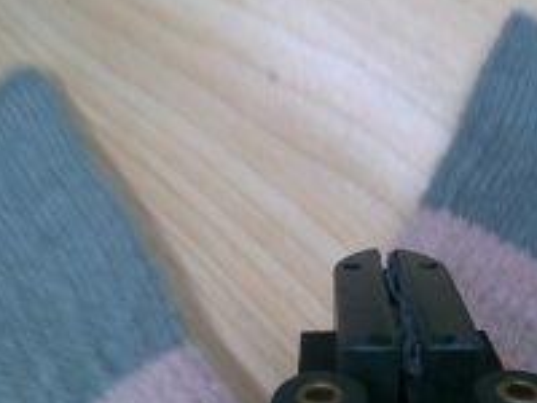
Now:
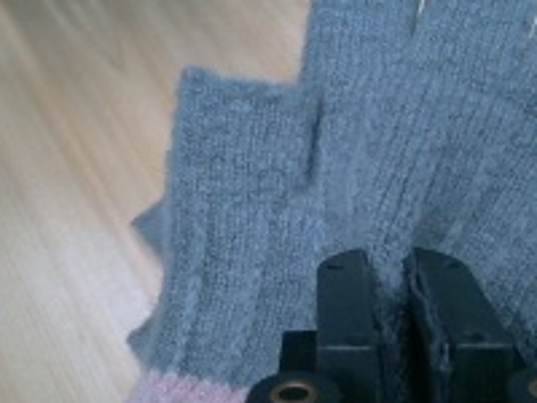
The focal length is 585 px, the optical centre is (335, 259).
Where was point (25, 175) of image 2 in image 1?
out of view
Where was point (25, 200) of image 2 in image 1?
out of view
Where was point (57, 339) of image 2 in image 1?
out of view
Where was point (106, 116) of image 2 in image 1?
out of view
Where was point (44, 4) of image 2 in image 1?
out of view
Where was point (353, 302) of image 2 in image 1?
on the gripper
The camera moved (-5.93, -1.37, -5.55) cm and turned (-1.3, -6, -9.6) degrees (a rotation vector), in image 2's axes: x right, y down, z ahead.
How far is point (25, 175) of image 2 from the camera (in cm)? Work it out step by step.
Same point in image 1: out of view, so can't triangulate
Depth ≈ 25.0 cm
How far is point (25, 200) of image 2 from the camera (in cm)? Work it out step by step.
Same point in image 1: out of view, so can't triangulate
Depth ≈ 24.6 cm
